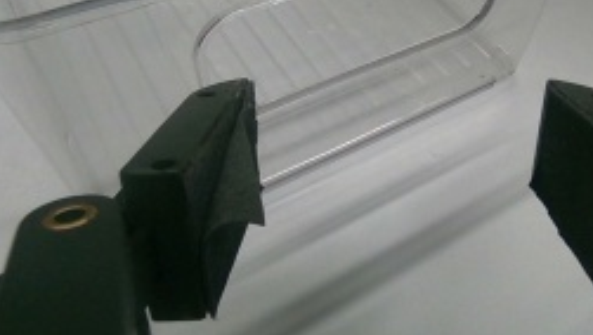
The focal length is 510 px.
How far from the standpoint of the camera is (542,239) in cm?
14.8

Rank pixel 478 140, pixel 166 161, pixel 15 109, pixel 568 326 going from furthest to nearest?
pixel 478 140, pixel 568 326, pixel 15 109, pixel 166 161

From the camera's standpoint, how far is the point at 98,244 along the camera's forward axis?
0.241 feet

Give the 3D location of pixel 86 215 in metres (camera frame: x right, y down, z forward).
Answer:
(-0.030, 0.007, 0.079)

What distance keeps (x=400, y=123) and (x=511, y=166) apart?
0.040 metres

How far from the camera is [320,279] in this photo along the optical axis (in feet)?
0.472

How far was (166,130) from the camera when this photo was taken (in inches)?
3.49

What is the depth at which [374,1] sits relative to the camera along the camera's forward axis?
0.211 m

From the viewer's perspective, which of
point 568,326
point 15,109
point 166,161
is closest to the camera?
point 166,161

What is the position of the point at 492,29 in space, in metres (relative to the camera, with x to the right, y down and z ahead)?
(0.061, -0.043, 0.152)

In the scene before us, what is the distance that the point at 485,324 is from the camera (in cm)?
13.5

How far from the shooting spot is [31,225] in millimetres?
78

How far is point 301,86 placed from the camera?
18.3 cm

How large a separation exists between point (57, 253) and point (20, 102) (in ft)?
0.128

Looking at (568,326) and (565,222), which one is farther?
(568,326)

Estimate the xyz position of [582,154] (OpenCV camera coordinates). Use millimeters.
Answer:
(50, -2, 84)

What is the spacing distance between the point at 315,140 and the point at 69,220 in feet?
0.329

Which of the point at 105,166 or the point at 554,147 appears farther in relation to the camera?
the point at 105,166

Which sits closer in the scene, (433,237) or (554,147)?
(554,147)

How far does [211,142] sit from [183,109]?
1.8 cm

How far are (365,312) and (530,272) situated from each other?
1.98 inches

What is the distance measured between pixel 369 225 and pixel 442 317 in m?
0.034

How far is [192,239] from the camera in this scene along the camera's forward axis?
80mm
